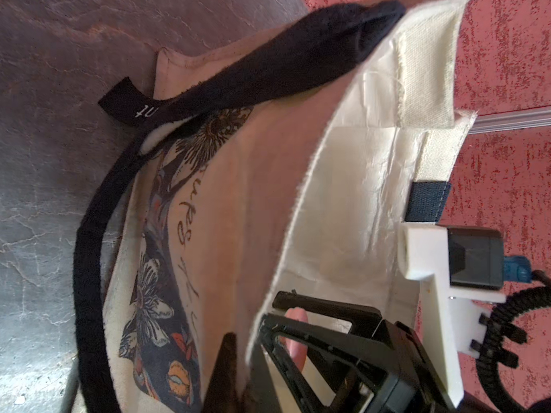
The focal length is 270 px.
<question>To center the gripper on the navy strap located at (x=90, y=245), go left or right?</question>
<answer>Left</answer>
<question>Determine the axial distance between the fingertips and the navy strap located at (x=90, y=245). I need it in centimetres.</question>
<answer>About 12 cm</answer>
